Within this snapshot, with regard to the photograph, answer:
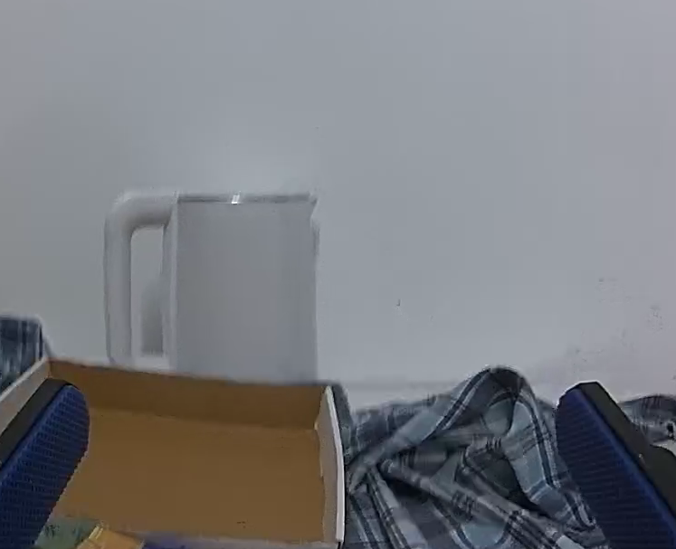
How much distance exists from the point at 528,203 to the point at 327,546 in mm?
438

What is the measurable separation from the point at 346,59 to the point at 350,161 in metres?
0.107

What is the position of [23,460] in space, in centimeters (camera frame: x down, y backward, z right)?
(3.3, -8.1, -5.3)

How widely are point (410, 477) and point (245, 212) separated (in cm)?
24.3

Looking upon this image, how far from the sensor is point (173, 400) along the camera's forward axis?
16.98 inches

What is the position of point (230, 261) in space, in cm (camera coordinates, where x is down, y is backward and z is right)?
(-1.0, -45.3, -8.9)

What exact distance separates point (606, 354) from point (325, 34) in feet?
1.608

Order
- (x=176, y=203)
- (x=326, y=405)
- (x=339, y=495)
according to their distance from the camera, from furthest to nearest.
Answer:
(x=176, y=203)
(x=326, y=405)
(x=339, y=495)

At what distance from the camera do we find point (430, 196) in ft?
1.883

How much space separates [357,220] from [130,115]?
26.6 centimetres

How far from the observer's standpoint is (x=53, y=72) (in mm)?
533

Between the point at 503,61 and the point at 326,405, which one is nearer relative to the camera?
the point at 326,405

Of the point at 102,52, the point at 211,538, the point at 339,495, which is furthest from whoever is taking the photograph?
the point at 102,52

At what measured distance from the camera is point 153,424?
42.2 centimetres

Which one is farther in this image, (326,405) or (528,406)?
(326,405)

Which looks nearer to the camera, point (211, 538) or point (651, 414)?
point (211, 538)

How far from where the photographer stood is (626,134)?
56.7 centimetres

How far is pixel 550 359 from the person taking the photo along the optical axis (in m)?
0.612

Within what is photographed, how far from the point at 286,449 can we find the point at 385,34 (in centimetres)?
41.4

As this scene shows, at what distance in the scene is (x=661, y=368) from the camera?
621 millimetres

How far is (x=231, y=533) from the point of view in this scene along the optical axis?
0.310 meters

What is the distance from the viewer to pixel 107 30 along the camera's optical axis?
20.76 inches

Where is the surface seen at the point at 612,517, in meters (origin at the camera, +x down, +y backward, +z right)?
(0.045, -0.086, 0.050)
